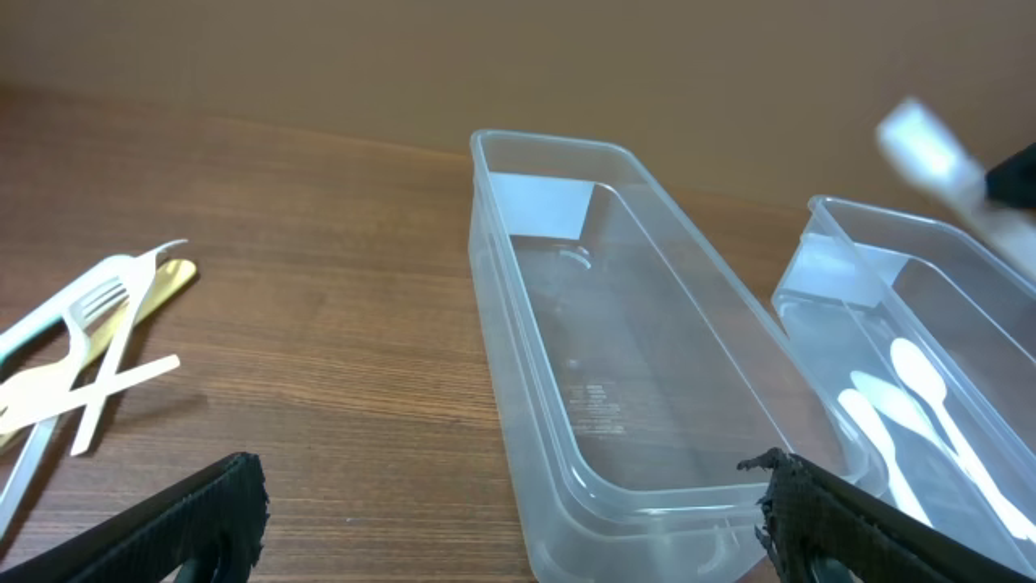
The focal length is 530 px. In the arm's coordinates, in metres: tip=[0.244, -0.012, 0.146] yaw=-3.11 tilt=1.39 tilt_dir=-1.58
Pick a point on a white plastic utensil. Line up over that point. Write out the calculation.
White plastic utensil: pixel (923, 379)
Where the gripper would land: below the picture
Error right in the picture: about 0.341 m
Error up in the picture: about 0.221 m
Picture right, in the arm's axes = (cos(yaw), sin(yaw)) = (cos(-3.11), sin(-3.11)) = (-1.000, -0.032)
Picture up, in the arm's axes = (-sin(yaw), cos(yaw)) = (0.032, -1.000)
Move = error right * picture right + error up * picture up = 0.341 * (-1.000, -0.032) + 0.221 * (0.032, -1.000) = (-0.334, -0.232) m
New position = tip + move = (0.244, -0.012) + (-0.334, -0.232) = (-0.090, -0.244) m
Distance to move = sqrt((-0.334)^2 + (-0.232)^2) = 0.407 m
Lined up before the move (within 0.02 m)? 0.407 >= 0.02, so no
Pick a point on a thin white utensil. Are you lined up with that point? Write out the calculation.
Thin white utensil: pixel (138, 274)
Where the gripper would land: below the picture
Error right in the picture: about -0.214 m
Error up in the picture: about 0.213 m
Picture right, in the arm's axes = (cos(yaw), sin(yaw)) = (cos(-3.11), sin(-3.11)) = (-1.000, -0.032)
Picture up, in the arm's axes = (-sin(yaw), cos(yaw)) = (0.032, -1.000)
Move = error right * picture right + error up * picture up = -0.214 * (-1.000, -0.032) + 0.213 * (0.032, -1.000) = (0.221, -0.206) m
New position = tip + move = (0.244, -0.012) + (0.221, -0.206) = (0.465, -0.218) m
Distance to move = sqrt(0.221^2 + (-0.206)^2) = 0.302 m
Lined up (within 0.02 m)? 0.302 >= 0.02, so no
